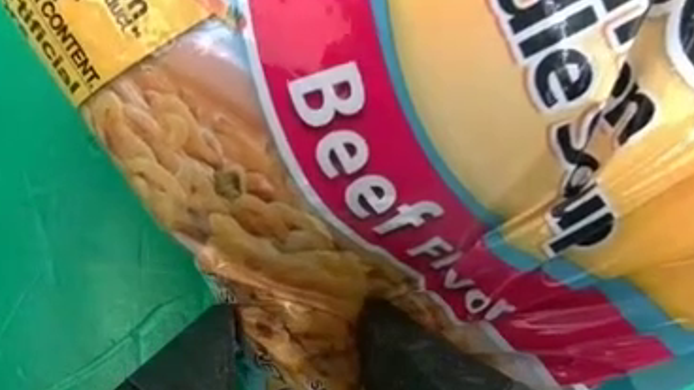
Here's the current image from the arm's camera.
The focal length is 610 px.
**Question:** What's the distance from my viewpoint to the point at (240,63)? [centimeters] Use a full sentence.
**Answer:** The camera sees the point at (240,63) at a depth of 8.1 cm.

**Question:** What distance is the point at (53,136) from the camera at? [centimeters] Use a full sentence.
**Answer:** The point at (53,136) appears at a camera distance of 12.8 cm.

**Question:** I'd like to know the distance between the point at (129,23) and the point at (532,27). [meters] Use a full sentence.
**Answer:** The point at (129,23) and the point at (532,27) are 0.050 m apart.

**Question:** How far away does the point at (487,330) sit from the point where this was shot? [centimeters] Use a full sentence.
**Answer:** The camera is separated from the point at (487,330) by 9.6 cm.

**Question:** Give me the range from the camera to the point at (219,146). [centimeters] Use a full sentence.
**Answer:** Seen from the camera, the point at (219,146) lies at a depth of 8.5 cm.

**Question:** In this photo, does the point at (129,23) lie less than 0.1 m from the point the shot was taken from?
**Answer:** Yes.

